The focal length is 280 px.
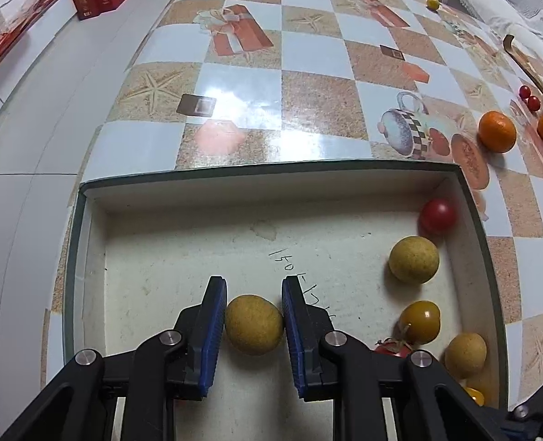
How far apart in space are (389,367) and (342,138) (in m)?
0.15

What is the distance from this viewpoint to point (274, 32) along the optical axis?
0.747 ft

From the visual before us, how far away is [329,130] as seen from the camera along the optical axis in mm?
184

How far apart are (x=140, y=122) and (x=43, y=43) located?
5.492 ft

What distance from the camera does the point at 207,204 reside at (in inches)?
5.66

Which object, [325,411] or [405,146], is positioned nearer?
[325,411]

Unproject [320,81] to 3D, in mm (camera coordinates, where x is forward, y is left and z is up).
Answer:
(203, -40, 110)

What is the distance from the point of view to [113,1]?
1156mm

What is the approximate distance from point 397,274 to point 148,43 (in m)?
0.27

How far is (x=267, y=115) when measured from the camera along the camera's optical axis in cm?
18.5

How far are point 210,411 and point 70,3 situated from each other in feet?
6.86

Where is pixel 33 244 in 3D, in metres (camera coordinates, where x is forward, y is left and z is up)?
(0.674, 0.772, -0.088)

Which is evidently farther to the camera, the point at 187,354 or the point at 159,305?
the point at 159,305

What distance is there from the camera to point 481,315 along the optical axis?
12.2 cm

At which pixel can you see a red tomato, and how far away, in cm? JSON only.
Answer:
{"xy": [438, 216], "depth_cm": 14.6}

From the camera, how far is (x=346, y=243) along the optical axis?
0.487 ft

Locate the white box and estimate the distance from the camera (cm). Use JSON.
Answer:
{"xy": [474, 220], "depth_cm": 13.1}

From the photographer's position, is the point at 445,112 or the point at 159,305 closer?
the point at 159,305

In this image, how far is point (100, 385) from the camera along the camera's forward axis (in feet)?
0.19
